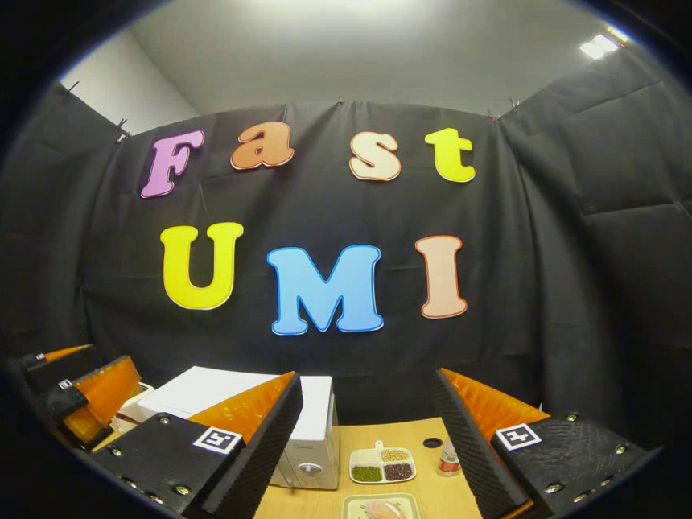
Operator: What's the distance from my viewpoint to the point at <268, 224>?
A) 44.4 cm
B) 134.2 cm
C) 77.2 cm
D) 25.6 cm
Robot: C
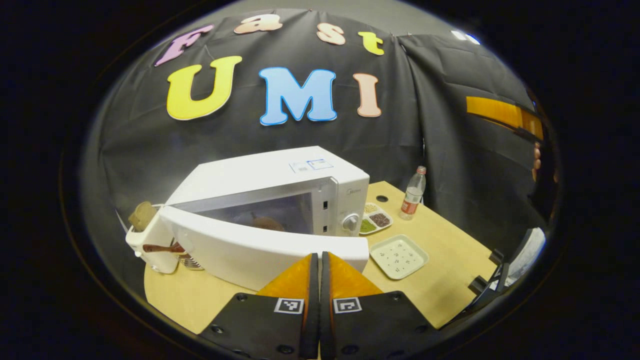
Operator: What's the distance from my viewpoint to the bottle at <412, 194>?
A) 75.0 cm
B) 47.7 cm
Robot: B
